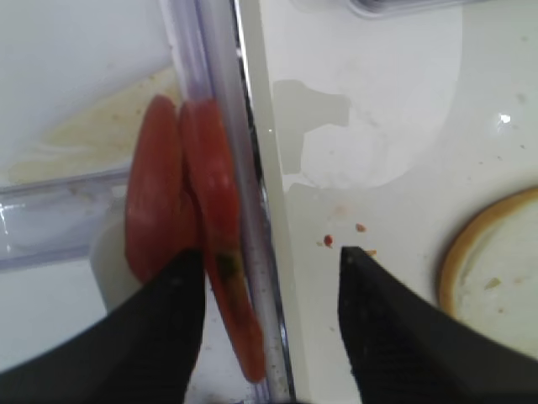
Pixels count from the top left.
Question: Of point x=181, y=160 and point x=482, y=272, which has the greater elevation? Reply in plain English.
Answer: Point x=181, y=160 is higher.

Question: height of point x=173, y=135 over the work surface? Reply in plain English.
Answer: It's 1.4 inches up.

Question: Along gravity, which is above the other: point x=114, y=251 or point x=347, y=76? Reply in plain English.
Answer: Point x=114, y=251 is higher.

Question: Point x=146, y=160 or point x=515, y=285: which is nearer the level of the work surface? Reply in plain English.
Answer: It's point x=515, y=285.

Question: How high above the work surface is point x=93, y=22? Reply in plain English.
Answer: It's 0.0 inches up.

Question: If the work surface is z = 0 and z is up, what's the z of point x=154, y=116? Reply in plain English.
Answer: It's 1.3 inches up.

